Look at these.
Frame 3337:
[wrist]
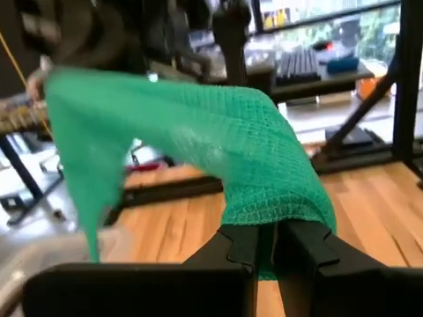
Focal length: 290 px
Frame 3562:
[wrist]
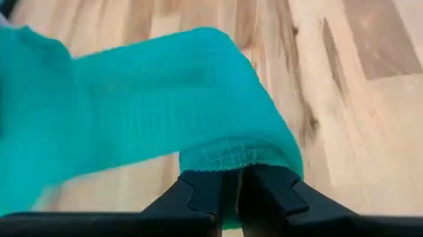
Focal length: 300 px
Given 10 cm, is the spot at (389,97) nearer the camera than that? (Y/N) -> N
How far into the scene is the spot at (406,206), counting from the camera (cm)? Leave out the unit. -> 22.3
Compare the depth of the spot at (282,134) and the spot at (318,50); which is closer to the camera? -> spot at (282,134)
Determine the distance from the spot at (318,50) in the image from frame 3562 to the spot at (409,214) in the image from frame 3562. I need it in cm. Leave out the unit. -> 16.1
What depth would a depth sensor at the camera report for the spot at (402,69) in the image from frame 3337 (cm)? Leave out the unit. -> 55.4
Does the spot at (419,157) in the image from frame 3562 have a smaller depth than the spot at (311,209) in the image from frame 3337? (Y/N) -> N
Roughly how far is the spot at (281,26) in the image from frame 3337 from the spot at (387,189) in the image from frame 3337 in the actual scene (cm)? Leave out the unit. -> 328.3
